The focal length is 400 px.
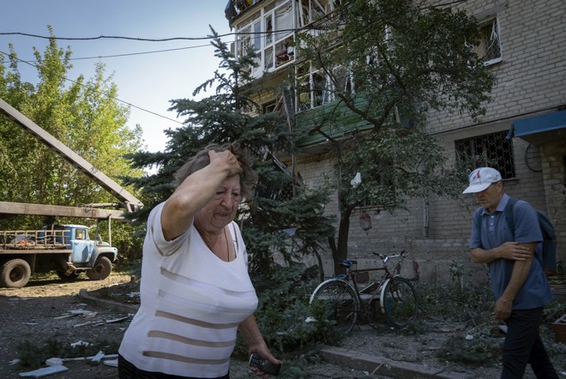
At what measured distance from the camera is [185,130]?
271 inches

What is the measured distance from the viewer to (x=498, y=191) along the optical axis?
111 inches

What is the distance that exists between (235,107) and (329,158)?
5.99 meters

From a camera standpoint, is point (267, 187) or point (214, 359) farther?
point (267, 187)

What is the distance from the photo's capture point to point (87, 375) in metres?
4.55

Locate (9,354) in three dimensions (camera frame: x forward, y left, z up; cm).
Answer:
(557, 376, -227)

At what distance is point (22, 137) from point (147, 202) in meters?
15.4

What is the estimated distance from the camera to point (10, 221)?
60.1 ft

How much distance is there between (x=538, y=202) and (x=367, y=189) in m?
4.86

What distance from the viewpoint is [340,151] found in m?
8.98

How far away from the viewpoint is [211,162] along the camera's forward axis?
1.49m

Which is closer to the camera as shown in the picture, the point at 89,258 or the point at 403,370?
the point at 403,370

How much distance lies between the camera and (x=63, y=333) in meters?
6.80

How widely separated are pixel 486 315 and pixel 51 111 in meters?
20.2

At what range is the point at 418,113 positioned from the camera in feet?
25.9

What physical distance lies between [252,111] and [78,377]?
531 cm

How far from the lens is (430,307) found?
7.48 metres

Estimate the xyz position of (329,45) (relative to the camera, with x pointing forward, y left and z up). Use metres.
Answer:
(8.62, -1.00, 3.08)

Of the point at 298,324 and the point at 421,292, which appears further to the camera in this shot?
the point at 421,292

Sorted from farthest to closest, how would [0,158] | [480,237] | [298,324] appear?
[0,158] > [298,324] > [480,237]

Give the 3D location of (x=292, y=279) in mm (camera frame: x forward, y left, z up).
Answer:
(6402, -142, -1417)

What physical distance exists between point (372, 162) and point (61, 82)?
19.8 m

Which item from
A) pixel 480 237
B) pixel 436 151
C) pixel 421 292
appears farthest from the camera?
pixel 421 292
